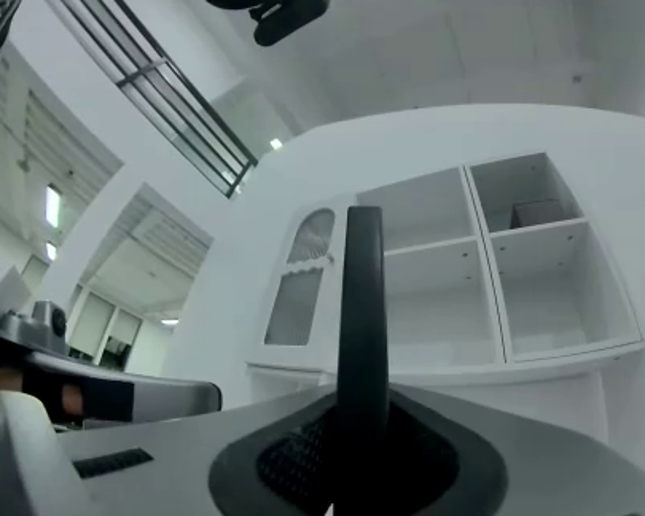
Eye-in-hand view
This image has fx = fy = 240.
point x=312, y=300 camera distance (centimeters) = 72
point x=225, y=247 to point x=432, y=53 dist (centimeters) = 345
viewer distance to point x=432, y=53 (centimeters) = 245
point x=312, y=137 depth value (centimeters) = 251
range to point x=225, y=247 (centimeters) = 206
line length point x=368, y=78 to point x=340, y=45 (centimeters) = 62
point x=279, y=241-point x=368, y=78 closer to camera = point x=279, y=241
